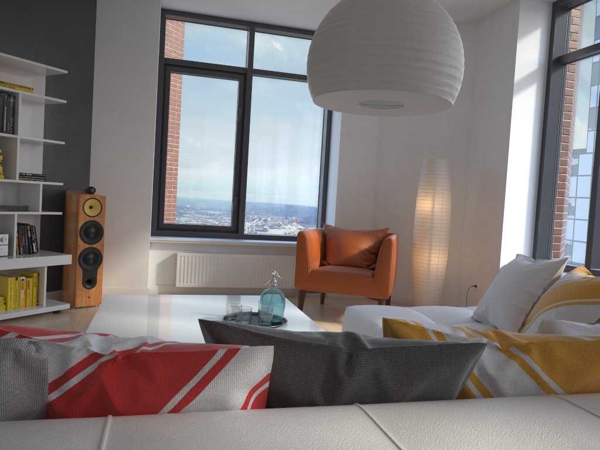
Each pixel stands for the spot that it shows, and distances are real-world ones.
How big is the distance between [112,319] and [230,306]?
568mm

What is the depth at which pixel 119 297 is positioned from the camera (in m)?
3.03

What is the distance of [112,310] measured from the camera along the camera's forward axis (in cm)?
270

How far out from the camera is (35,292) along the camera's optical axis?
4263 mm

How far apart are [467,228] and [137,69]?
3.65 metres

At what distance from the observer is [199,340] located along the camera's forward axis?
223 centimetres

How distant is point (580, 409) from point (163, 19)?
552 cm

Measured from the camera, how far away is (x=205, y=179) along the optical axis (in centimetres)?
580

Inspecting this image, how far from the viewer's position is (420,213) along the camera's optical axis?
5052 millimetres

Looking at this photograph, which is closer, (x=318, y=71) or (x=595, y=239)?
(x=318, y=71)

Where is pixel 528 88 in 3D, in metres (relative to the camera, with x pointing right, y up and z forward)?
(2.07, 1.24, 4.71)

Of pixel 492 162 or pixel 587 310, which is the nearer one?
pixel 587 310

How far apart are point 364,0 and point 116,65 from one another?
391 cm

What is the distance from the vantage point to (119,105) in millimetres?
5087

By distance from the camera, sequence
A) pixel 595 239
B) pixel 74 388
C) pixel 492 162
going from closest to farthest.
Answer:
pixel 74 388, pixel 595 239, pixel 492 162

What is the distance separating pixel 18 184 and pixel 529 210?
4536 millimetres

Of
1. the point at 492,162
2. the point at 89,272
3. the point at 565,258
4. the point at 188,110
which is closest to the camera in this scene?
the point at 565,258

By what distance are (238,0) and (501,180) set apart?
306 cm

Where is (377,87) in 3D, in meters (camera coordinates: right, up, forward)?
(0.26, 0.47, 1.76)

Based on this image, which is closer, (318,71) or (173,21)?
(318,71)

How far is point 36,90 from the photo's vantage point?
14.7 feet

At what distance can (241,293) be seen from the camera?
565 cm

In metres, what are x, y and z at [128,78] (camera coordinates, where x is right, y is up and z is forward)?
(-1.69, 1.43, 5.09)
